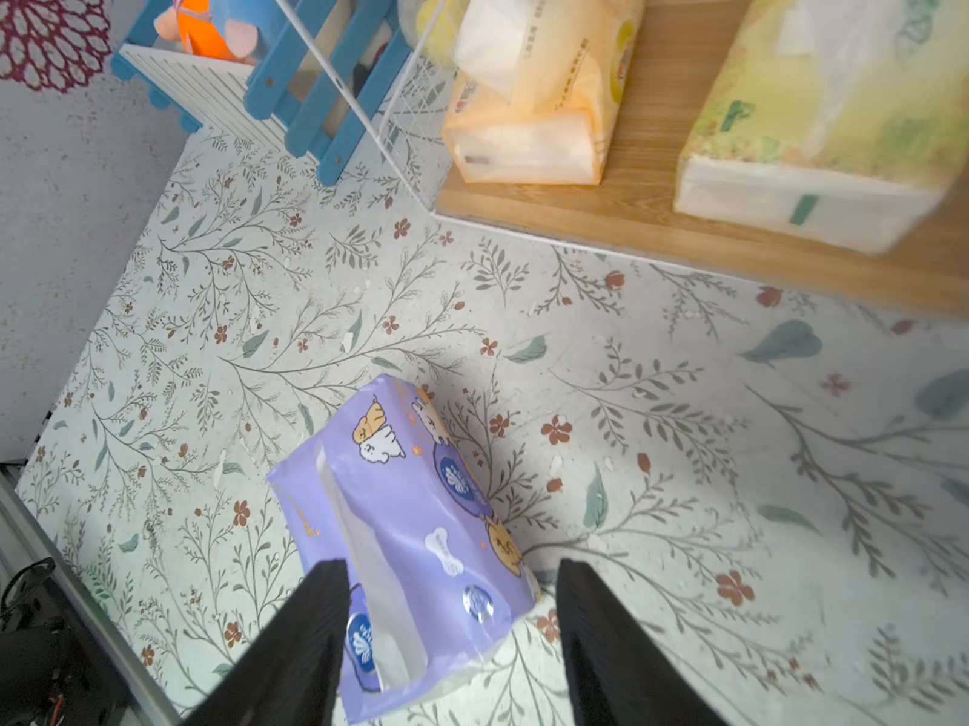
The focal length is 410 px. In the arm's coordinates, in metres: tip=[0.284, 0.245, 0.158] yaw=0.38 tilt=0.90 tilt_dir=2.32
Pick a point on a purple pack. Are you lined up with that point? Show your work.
Purple pack: at (380, 495)
Spot straight below the gripper: (566, 546)
Offset right in the picture: about -0.081 m
Offset up in the picture: about 0.024 m
Picture right, in the arm's axes = (cos(yaw), sin(yaw)) = (cos(0.38), sin(0.38)) = (0.929, 0.371)
Picture up, in the arm's axes = (-sin(yaw), cos(yaw)) = (-0.371, 0.929)
Move = offset right * picture right + offset up * picture up = -0.081 * (0.929, 0.371) + 0.024 * (-0.371, 0.929) = (-0.084, -0.008) m
New position = tip + move = (0.284, 0.245) + (-0.084, -0.008) = (0.200, 0.237) m
Distance to move = sqrt((-0.084)^2 + (-0.008)^2) = 0.084 m
Lined up (within 0.02 m)? 0.084 >= 0.02, so no
